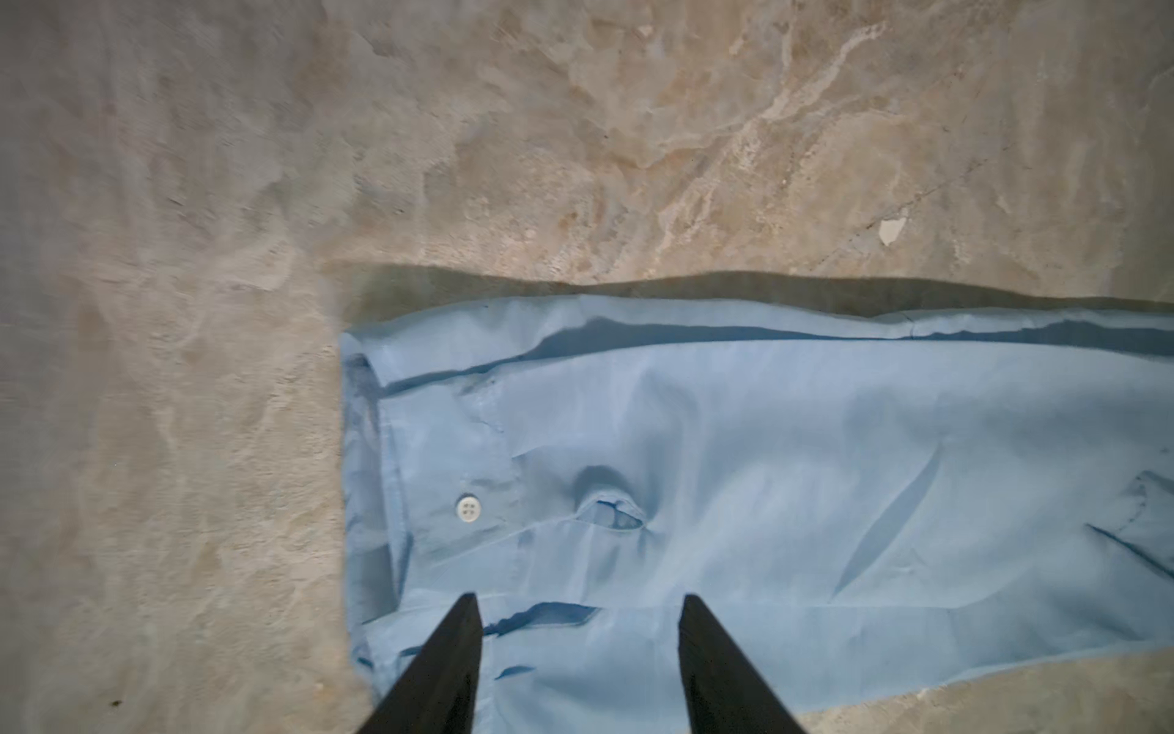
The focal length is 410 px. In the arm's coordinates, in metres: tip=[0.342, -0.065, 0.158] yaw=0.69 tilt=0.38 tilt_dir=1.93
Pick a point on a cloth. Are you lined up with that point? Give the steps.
Cloth: pixel (732, 444)
Going straight down, the gripper lands at: (542, 446)
Offset right in the image ~ 0.111 m
Offset up in the image ~ -0.004 m
Image right, in the arm's axes = (cos(yaw), sin(yaw)) = (cos(0.69), sin(0.69)) = (0.771, 0.637)
Image up, in the arm's axes = (-sin(yaw), cos(yaw)) = (-0.637, 0.771)
Move = offset right * image right + offset up * image up = 0.111 * (0.771, 0.637) + (-0.004) * (-0.637, 0.771) = (0.088, 0.068) m
Goal = tip + move = (0.342, -0.065) + (0.088, 0.068) = (0.430, 0.003) m
Distance to move = sqrt(0.088**2 + 0.068**2) = 0.111 m
Lined up (within 0.02 m)? 0.111 >= 0.02, so no
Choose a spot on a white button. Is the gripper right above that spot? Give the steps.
White button: pixel (469, 506)
Going straight down, the gripper lands at: (542, 446)
Offset right in the image ~ -0.039 m
Offset up in the image ~ -0.027 m
Image right, in the arm's axes = (cos(yaw), sin(yaw)) = (cos(0.69), sin(0.69)) = (0.771, 0.637)
Image up, in the arm's axes = (-sin(yaw), cos(yaw)) = (-0.637, 0.771)
Move = offset right * image right + offset up * image up = -0.039 * (0.771, 0.637) + (-0.027) * (-0.637, 0.771) = (-0.013, -0.046) m
Goal = tip + move = (0.342, -0.065) + (-0.013, -0.046) = (0.329, -0.111) m
Distance to move = sqrt((-0.013)**2 + (-0.046)**2) = 0.048 m
Lined up (within 0.02 m)? 0.048 >= 0.02, so no
